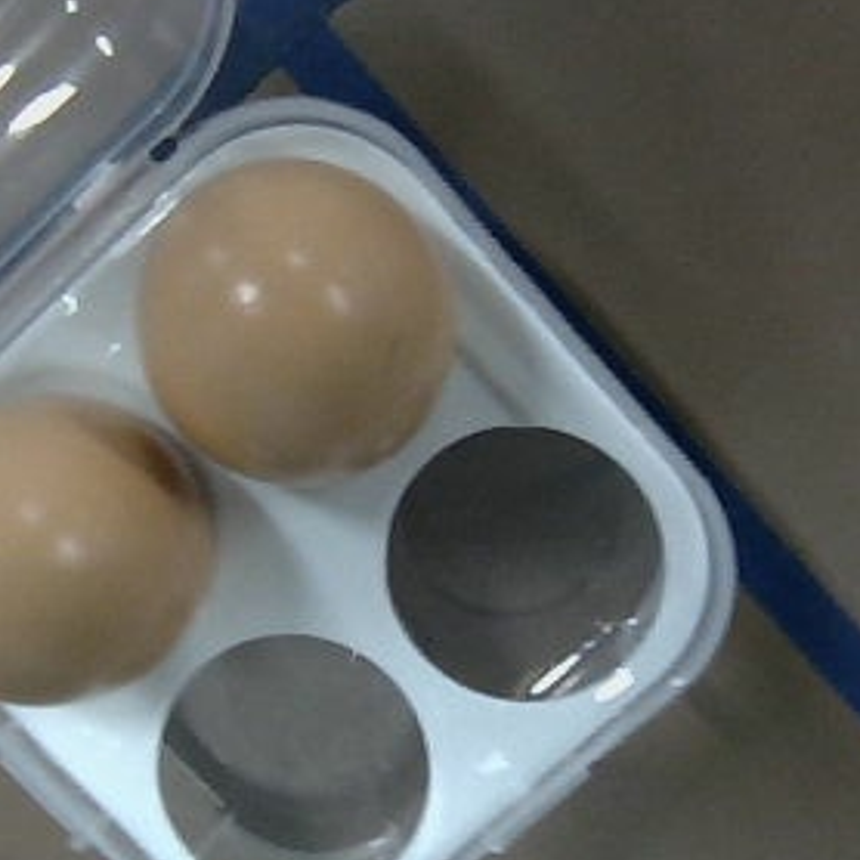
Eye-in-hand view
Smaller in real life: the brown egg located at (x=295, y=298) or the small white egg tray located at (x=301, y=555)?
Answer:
The brown egg
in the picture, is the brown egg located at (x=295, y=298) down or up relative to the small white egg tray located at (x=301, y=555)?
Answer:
Up
